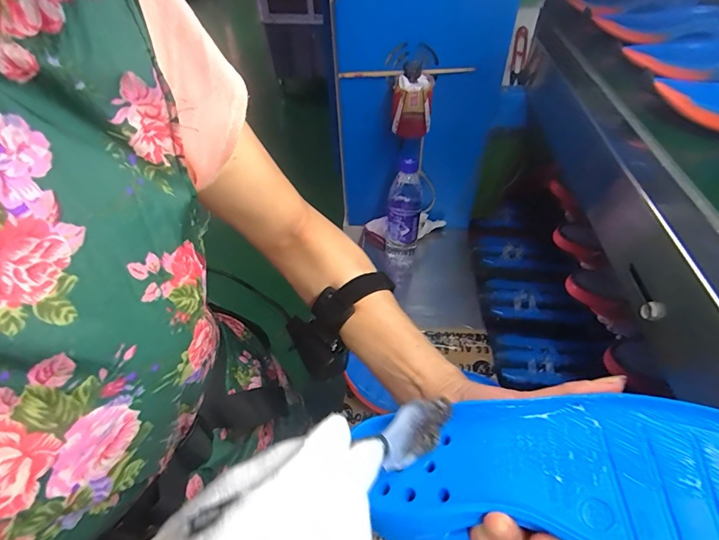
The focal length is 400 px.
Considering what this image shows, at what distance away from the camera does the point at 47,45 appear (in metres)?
0.156

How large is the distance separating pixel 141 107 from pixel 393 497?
0.261 meters

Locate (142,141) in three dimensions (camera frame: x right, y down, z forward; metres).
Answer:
(-0.107, -0.064, 0.197)

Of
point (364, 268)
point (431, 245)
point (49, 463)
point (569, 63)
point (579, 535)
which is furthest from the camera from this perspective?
point (431, 245)

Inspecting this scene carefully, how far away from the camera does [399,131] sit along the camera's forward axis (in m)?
0.684

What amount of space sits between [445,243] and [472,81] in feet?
1.081

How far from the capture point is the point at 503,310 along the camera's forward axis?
2.565 ft

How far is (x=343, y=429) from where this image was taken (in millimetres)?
227

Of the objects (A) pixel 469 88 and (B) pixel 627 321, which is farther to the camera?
(A) pixel 469 88

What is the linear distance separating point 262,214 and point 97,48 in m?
0.179

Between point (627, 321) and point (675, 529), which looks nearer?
point (675, 529)

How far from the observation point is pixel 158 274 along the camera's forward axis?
0.668 ft

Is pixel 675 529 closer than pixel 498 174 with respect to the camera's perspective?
Yes

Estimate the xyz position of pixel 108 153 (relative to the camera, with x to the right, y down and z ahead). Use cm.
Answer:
(-12.0, -5.6, 18.9)

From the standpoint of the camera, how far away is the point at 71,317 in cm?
16.8

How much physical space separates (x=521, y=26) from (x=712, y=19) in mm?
266

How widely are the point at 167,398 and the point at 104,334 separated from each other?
5.9 cm

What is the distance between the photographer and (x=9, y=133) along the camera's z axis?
0.502 ft

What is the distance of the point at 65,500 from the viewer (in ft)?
0.594

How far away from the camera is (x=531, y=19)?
0.636 meters

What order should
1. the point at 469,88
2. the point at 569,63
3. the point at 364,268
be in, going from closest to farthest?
1. the point at 364,268
2. the point at 569,63
3. the point at 469,88

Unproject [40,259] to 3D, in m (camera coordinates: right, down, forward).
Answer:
(-0.128, -0.004, 0.159)

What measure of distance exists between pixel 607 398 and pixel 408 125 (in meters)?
0.541
